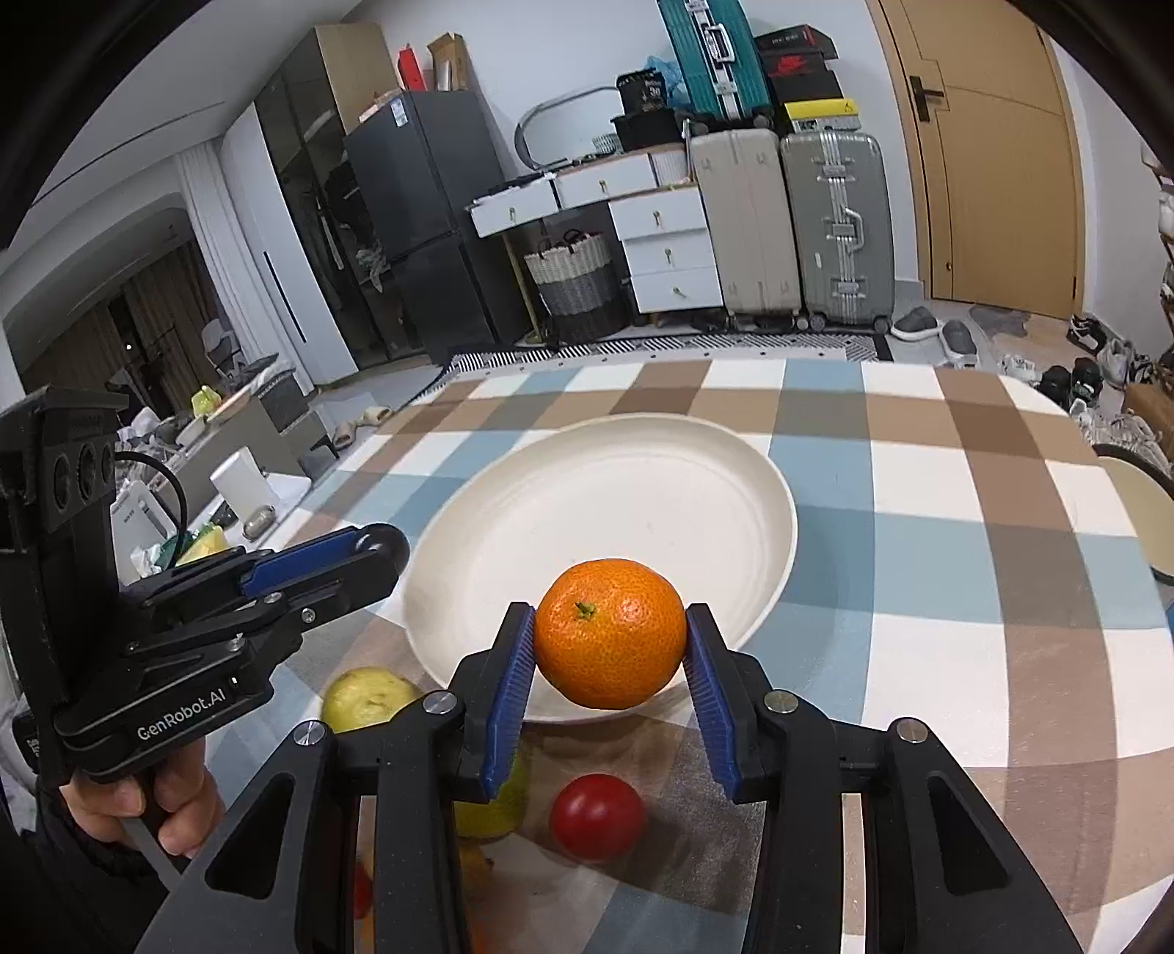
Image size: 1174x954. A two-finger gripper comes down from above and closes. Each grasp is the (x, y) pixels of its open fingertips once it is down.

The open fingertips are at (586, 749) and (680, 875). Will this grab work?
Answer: No

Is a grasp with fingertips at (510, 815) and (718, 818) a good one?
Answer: Yes

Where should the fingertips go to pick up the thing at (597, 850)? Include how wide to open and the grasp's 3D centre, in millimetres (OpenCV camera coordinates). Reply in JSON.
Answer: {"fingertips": [[567, 884], [646, 762]], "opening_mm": 53, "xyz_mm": [0, 107, 124]}

